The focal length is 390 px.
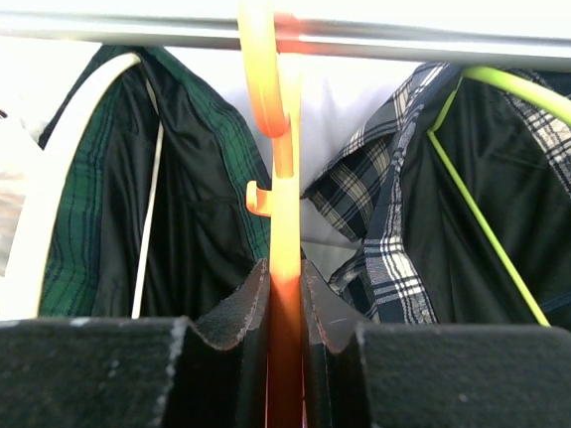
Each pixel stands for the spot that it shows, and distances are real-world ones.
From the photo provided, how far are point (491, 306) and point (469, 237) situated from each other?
0.048 metres

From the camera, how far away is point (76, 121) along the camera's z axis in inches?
6.83

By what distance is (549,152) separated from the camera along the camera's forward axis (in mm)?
246

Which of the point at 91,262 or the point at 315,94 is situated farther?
the point at 315,94

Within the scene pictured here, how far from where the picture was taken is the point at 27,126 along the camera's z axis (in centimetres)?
23.6

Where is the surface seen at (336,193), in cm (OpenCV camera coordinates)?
(5.9, -2.4, 47.5)

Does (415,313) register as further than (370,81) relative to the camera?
No

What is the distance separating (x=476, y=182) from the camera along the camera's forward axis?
270 mm

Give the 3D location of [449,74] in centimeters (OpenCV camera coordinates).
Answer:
(9.4, -8.0, 22.7)

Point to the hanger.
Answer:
[283, 172]

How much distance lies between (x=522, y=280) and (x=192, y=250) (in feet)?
0.775

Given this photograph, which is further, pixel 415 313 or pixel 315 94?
pixel 315 94

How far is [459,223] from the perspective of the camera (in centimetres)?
27.0

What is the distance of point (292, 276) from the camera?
0.402 ft

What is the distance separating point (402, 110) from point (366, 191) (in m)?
0.140

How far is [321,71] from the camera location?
385 mm

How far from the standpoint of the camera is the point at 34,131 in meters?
0.240

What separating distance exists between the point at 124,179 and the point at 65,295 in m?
0.081
